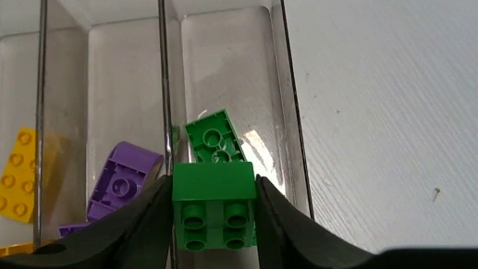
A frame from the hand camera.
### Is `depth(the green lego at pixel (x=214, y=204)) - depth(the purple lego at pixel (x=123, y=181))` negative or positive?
negative

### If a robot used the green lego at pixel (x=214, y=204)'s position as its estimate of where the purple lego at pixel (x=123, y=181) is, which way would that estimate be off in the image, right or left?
right

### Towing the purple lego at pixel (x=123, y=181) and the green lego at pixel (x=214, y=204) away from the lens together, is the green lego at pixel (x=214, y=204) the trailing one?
yes

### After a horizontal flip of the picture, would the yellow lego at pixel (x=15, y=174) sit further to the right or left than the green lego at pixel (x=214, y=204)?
right

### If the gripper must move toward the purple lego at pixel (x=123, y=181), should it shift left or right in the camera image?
left

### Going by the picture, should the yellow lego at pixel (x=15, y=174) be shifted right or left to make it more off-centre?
left

